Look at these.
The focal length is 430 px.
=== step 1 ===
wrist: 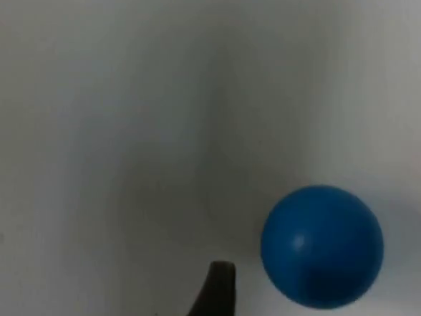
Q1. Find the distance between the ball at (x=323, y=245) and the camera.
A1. 14.7 cm

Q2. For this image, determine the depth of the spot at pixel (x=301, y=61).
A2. 17.9 cm

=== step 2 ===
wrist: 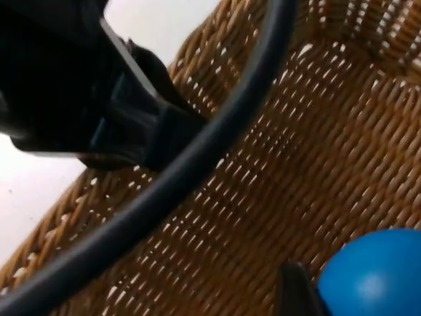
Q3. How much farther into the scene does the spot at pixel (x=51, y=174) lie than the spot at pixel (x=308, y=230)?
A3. 8.4 cm

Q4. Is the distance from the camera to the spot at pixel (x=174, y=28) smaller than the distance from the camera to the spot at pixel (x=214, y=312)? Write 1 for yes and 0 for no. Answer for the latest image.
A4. 0

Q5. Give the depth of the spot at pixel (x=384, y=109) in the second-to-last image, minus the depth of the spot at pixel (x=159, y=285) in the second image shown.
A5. -10.7 cm

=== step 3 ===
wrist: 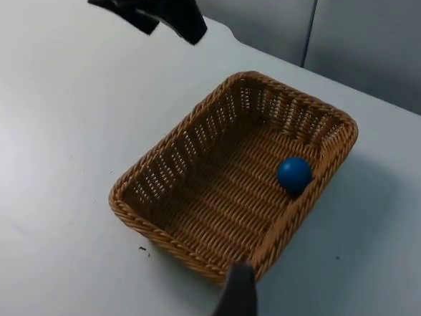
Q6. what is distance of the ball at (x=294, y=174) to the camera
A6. 53.0 cm

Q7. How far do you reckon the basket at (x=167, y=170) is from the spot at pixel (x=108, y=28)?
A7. 36.5 cm

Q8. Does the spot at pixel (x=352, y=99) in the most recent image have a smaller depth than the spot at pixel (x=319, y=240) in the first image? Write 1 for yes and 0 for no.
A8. 0

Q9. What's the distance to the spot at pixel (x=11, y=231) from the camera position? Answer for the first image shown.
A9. 18.7 cm

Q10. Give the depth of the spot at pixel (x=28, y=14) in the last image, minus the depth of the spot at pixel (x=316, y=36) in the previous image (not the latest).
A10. 48.0 cm

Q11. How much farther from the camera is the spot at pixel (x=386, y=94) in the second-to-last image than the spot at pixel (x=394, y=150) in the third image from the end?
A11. 13.1 cm

